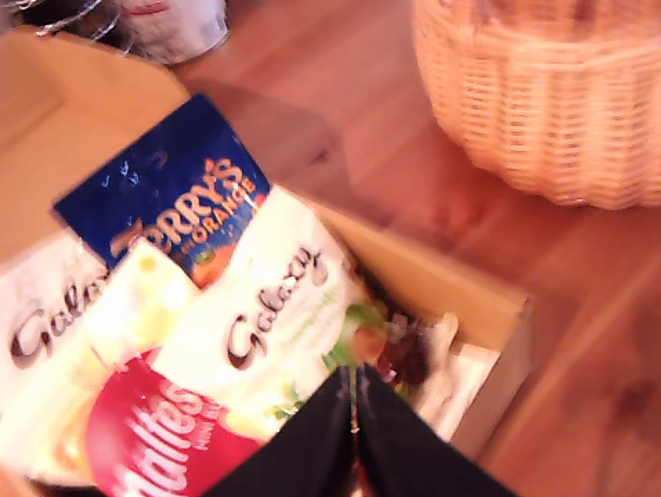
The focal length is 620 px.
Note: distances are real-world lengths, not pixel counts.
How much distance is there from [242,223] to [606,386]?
0.212 m

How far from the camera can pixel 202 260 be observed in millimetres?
345

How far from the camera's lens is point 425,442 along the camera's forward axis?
0.096 m

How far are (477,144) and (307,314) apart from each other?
154 millimetres

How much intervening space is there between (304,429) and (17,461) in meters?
0.235

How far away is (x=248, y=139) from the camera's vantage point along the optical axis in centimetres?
50.3

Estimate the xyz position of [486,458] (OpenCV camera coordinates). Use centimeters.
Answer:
(7.7, 10.4, 31.1)

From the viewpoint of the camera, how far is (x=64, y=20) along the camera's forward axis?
20.54 inches

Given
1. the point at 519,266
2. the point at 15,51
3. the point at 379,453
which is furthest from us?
the point at 15,51

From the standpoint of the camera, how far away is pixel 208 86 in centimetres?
55.8

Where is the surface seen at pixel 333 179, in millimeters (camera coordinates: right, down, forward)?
(3, -50, 454)

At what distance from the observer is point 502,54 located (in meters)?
0.321

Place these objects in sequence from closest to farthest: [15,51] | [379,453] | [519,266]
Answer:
1. [379,453]
2. [519,266]
3. [15,51]

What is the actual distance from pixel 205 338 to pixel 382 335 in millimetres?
89

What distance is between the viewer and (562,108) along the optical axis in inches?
12.75

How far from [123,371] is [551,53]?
0.263 metres

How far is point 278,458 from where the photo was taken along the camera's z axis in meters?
0.092

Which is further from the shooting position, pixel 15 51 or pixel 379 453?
pixel 15 51

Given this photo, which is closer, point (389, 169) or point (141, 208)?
point (141, 208)

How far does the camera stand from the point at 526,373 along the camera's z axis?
32.4 cm

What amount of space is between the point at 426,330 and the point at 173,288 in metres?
0.137

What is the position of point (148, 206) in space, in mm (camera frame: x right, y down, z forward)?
(-99, -23, 342)

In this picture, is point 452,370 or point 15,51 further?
point 15,51
